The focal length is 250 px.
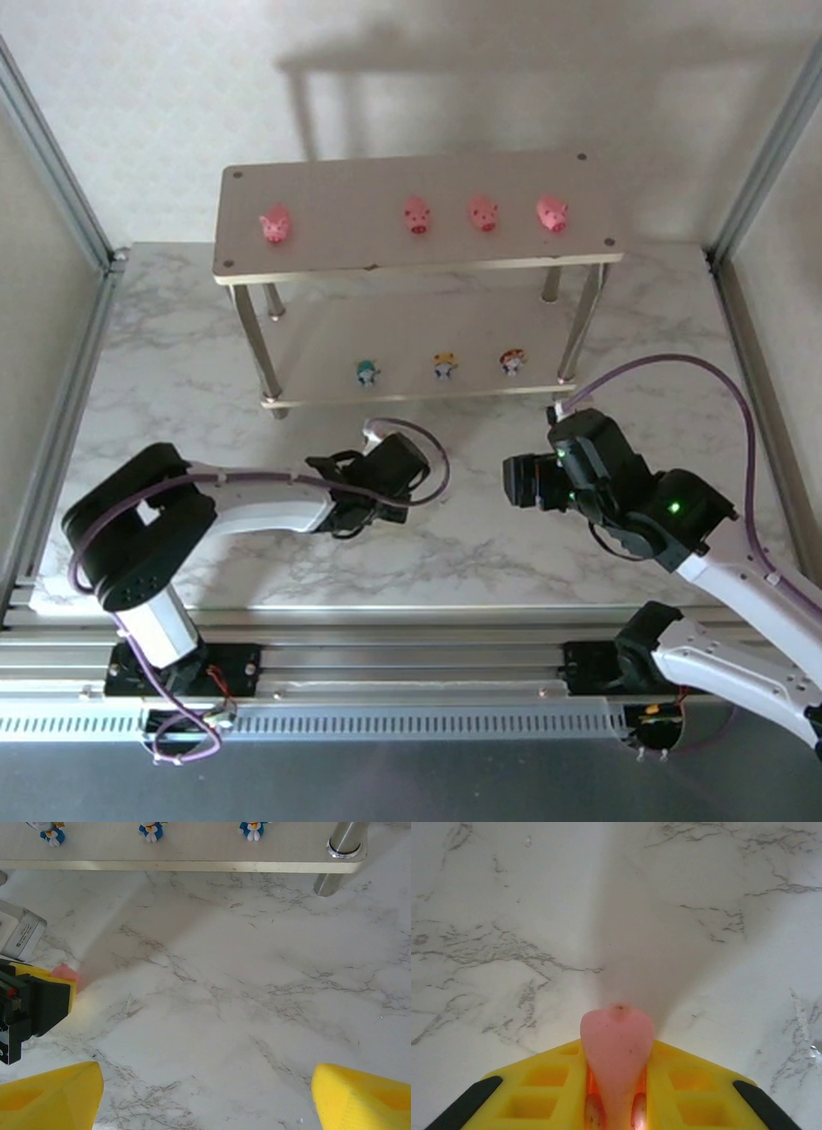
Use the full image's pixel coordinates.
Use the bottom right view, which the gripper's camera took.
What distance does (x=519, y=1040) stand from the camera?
0.10 metres

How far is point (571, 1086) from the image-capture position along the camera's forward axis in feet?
0.20

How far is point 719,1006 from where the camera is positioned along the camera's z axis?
0.10m

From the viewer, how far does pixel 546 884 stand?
10.1 cm

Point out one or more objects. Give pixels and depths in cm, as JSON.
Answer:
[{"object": "pink pig", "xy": [616, 1040], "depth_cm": 7.5}]

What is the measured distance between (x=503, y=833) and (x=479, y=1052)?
88 mm

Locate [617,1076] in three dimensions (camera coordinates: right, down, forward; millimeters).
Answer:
(1, 29, 73)

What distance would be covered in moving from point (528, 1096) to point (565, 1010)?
4.4 cm

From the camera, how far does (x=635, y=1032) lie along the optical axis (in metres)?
0.08

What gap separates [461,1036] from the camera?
0.319 feet

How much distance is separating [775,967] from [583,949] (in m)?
0.08

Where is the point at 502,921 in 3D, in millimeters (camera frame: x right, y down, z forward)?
(-45, -21, 100)

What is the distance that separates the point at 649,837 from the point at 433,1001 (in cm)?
10.9

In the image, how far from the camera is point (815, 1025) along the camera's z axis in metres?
0.10

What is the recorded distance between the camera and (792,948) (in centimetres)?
10.4
